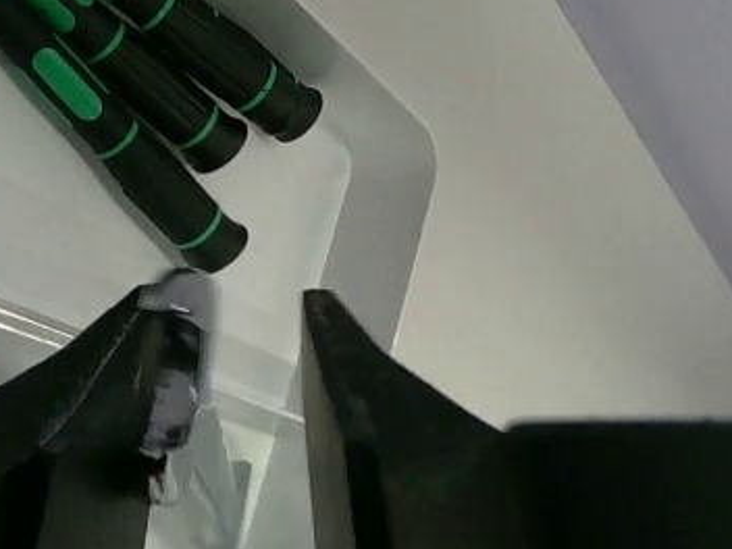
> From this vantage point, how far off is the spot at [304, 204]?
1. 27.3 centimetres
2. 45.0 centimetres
1. 27.3 centimetres
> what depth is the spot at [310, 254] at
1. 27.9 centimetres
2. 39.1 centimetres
1. 27.9 centimetres
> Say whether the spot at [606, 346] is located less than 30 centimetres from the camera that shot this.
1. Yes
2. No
2. No
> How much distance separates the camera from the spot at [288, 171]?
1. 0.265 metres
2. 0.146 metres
1. 0.265 metres
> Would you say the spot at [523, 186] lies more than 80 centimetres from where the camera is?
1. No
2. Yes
1. No
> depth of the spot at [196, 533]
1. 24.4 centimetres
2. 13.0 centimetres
1. 24.4 centimetres
